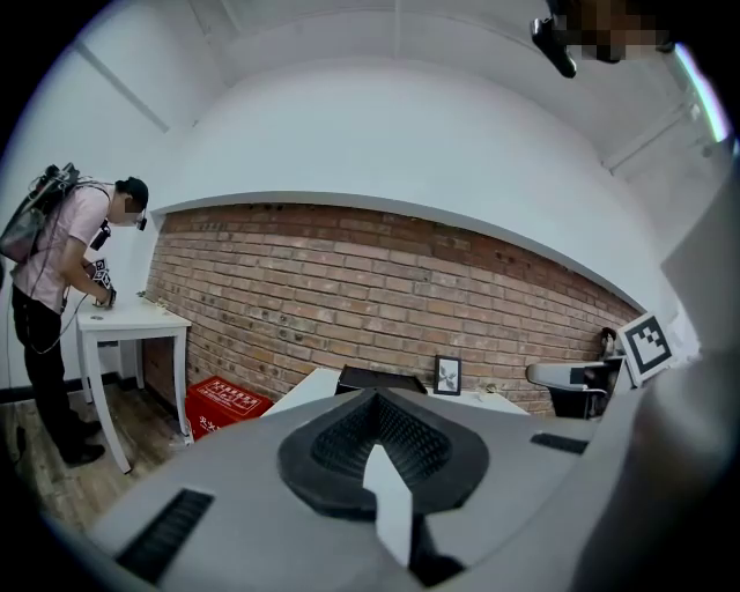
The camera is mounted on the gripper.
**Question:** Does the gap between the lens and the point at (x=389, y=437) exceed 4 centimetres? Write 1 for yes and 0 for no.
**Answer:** 1

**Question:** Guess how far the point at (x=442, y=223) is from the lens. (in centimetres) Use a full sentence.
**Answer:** The camera sees the point at (x=442, y=223) at a depth of 72.4 centimetres.

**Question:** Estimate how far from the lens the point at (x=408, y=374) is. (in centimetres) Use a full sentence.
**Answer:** The point at (x=408, y=374) lies at roughly 66.3 centimetres from the camera.

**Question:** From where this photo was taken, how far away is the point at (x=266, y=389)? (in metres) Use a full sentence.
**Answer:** Seen from the camera, the point at (x=266, y=389) lies at a depth of 0.671 metres.

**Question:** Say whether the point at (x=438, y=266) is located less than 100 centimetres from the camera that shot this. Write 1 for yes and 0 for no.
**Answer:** 1

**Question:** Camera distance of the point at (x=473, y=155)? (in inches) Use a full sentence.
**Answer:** Relative to the camera, the point at (x=473, y=155) sits at a depth of 23.6 inches.

